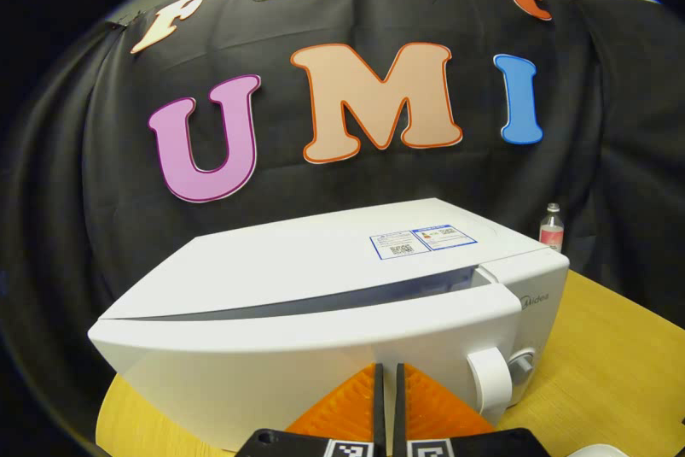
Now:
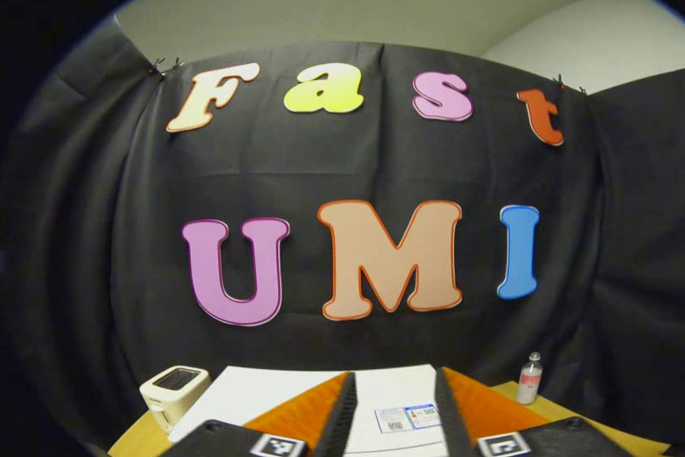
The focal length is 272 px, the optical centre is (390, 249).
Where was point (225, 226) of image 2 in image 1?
[192, 100]
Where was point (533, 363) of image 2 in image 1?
[552, 216]
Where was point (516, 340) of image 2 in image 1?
[528, 194]
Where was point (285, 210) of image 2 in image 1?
[255, 69]
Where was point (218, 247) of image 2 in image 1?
[186, 121]
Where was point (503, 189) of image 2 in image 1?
[493, 41]
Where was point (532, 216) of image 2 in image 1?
[529, 68]
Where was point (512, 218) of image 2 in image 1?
[507, 65]
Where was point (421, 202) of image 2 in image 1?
[405, 44]
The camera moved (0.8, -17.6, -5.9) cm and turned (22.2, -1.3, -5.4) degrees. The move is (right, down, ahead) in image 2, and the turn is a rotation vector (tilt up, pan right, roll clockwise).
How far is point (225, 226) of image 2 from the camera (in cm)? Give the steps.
Match in image 1: (192, 100)
Lens distortion: too large to triangulate
Depth ~ 60.9 cm
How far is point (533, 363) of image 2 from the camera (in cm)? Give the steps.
Match in image 1: (552, 216)
Lens distortion: too large to triangulate
Depth ~ 58.2 cm
